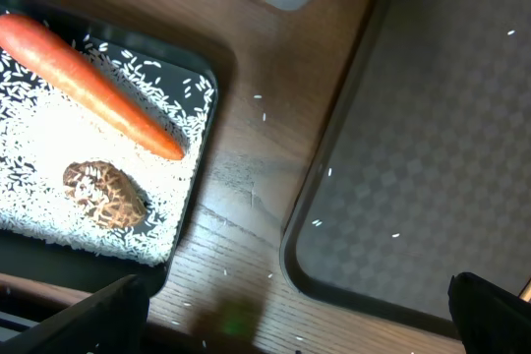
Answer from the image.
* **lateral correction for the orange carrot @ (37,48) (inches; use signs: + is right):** -7
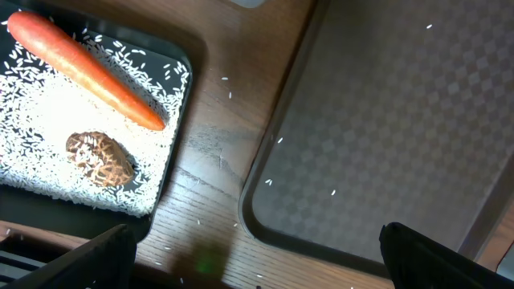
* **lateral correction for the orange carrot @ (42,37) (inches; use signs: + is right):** -7
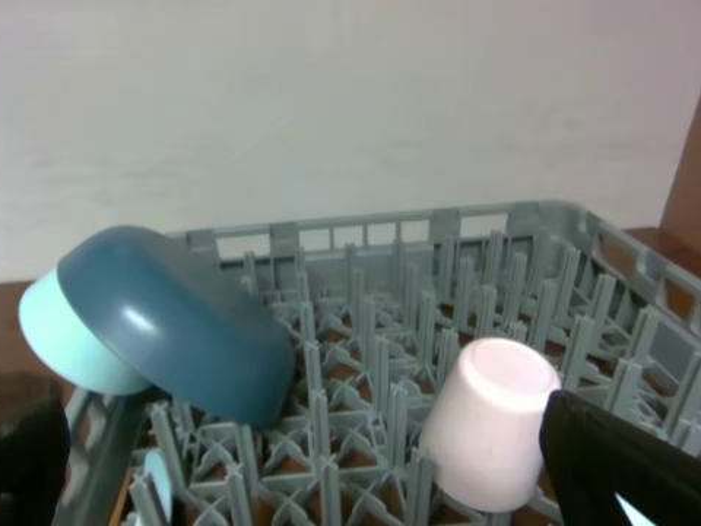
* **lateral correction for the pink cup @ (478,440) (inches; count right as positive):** 4
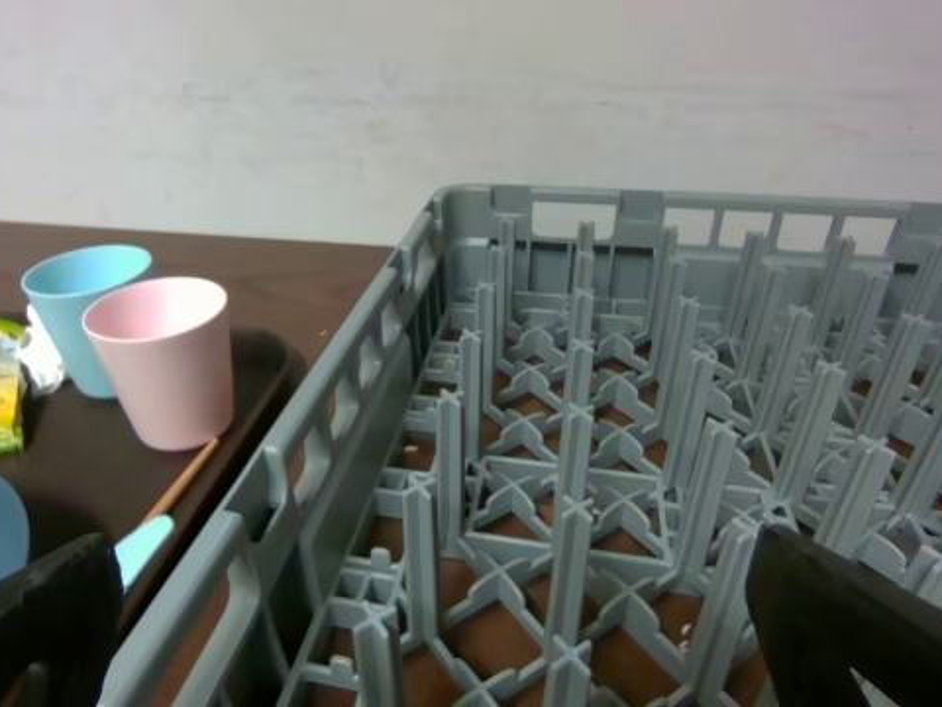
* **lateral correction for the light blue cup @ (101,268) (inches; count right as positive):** -9
